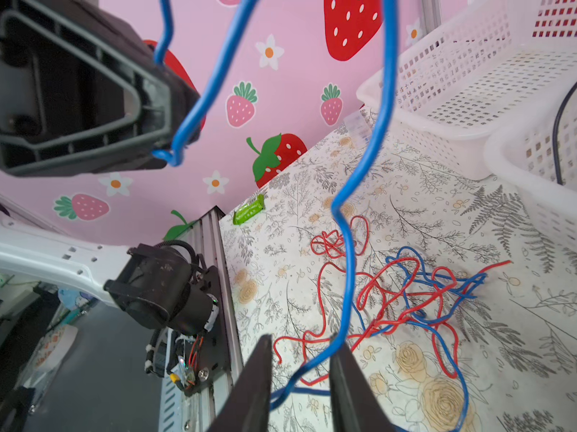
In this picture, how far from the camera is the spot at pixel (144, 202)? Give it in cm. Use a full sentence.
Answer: The spot at pixel (144, 202) sits 60.5 cm from the camera.
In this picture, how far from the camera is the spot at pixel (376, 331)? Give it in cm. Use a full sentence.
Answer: The spot at pixel (376, 331) sits 26.3 cm from the camera.
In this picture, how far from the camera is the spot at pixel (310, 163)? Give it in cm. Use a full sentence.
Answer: The spot at pixel (310, 163) sits 55.2 cm from the camera.
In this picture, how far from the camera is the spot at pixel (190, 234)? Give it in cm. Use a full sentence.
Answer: The spot at pixel (190, 234) sits 64.0 cm from the camera.
